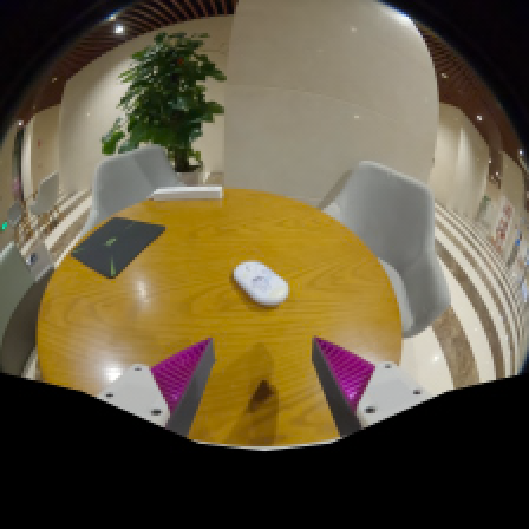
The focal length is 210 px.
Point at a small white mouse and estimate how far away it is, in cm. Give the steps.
Position in the image: (260, 284)
Endpoints: (249, 294), (271, 272)
Span in the image = √((271 - 249)² + (294 - 272)²) = 31 px
True span ≈ 5.0 cm
Distance = focal length · true span / span in the image = 210 · 5.0 / 31 = 33.9 cm
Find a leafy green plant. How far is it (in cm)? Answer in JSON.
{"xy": [164, 102], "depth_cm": 98.2}
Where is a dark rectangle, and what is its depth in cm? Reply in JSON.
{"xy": [116, 244], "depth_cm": 40.5}
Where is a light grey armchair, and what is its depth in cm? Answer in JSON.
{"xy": [393, 211], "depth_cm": 89.6}
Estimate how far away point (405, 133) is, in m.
0.856
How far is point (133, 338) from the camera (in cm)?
24.2
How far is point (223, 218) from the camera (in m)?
0.516
